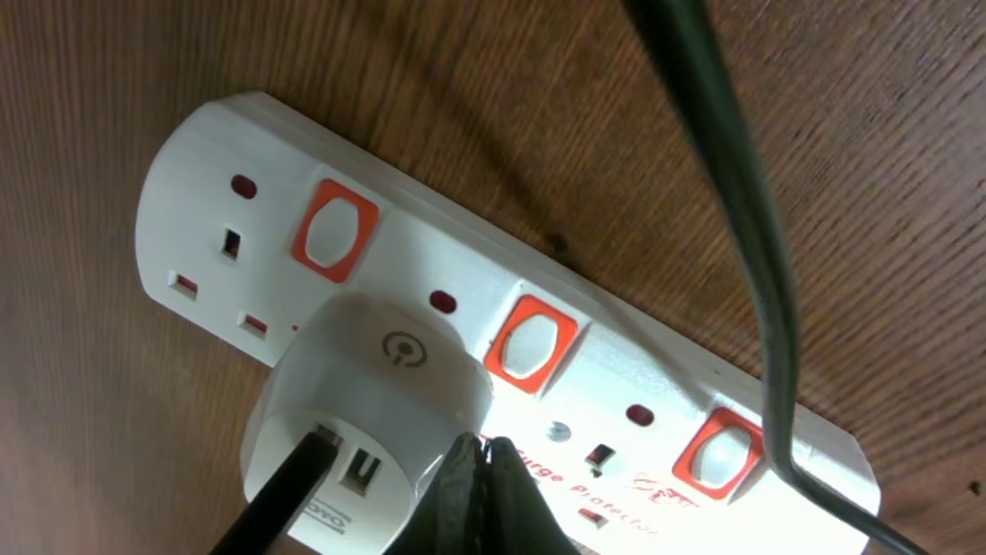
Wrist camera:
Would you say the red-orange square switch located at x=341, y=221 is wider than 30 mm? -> no
